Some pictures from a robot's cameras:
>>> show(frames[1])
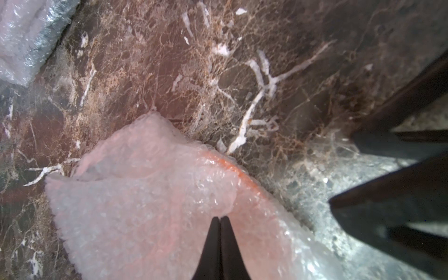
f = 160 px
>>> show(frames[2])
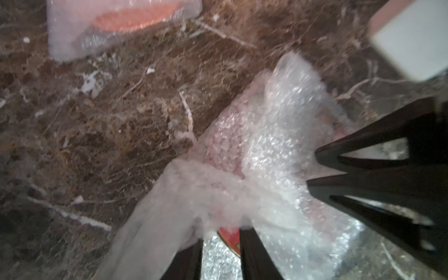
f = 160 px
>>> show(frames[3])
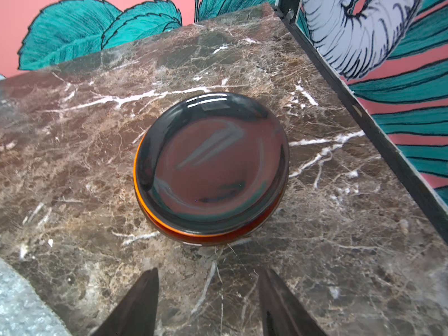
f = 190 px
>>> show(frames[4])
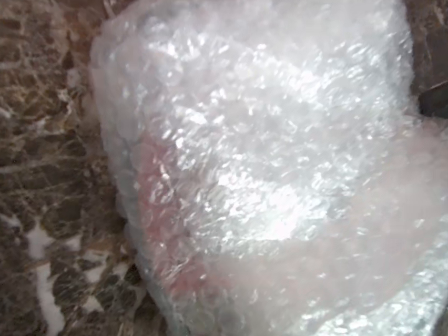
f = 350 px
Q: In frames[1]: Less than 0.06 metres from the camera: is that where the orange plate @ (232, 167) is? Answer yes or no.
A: no
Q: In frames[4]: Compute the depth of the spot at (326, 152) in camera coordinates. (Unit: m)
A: Maybe 0.136 metres.
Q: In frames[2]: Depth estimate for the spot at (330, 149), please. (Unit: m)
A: The spot at (330, 149) sits about 0.137 metres away.
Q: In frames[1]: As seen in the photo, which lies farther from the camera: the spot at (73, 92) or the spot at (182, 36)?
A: That's the spot at (73, 92).
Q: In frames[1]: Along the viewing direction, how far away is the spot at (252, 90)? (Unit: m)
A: Its depth is about 0.123 metres.
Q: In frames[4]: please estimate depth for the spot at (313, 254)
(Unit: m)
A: Somewhere near 0.135 metres.
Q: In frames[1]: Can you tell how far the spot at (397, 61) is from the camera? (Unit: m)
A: The depth is 0.096 metres.
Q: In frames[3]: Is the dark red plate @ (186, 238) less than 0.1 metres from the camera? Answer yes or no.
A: no
